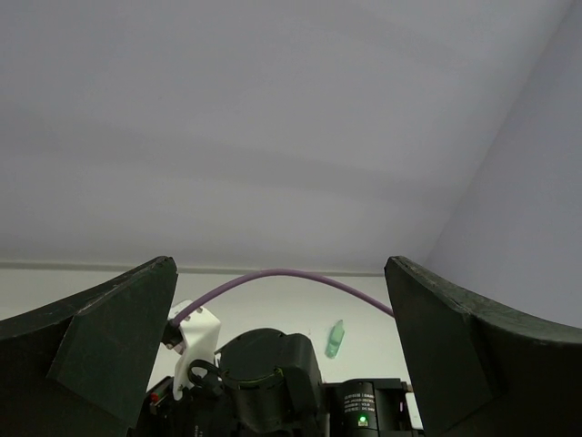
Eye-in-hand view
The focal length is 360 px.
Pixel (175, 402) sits 0.302 meters from the camera.
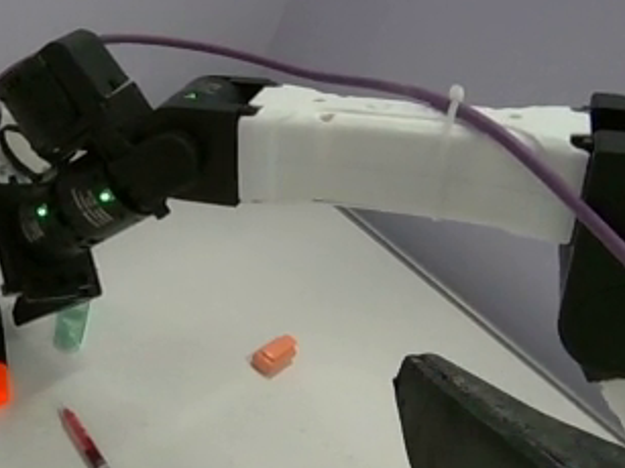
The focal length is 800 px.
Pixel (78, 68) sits 0.434 meters from the camera.
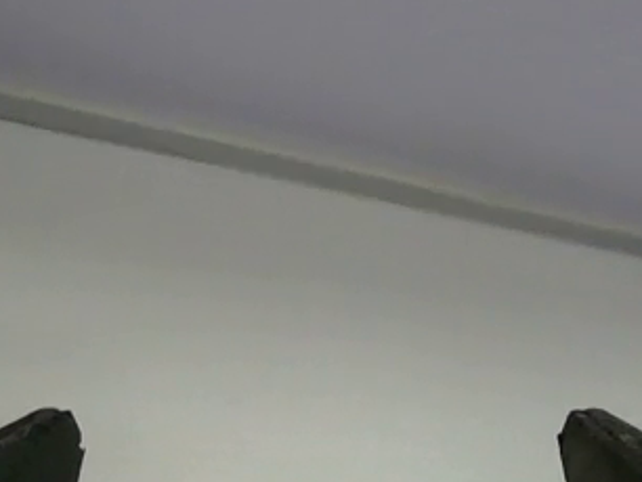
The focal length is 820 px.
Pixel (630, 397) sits 0.614 meters from the camera.
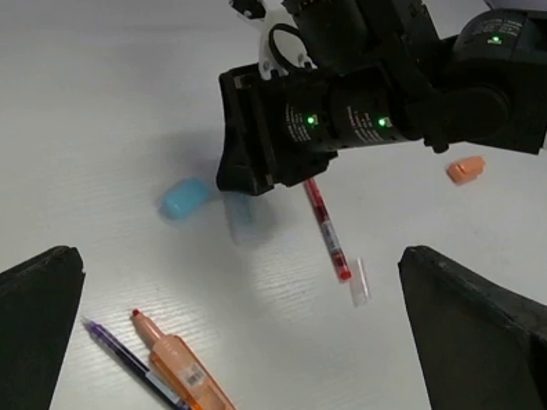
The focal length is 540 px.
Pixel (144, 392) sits 0.387 meters from the camera.
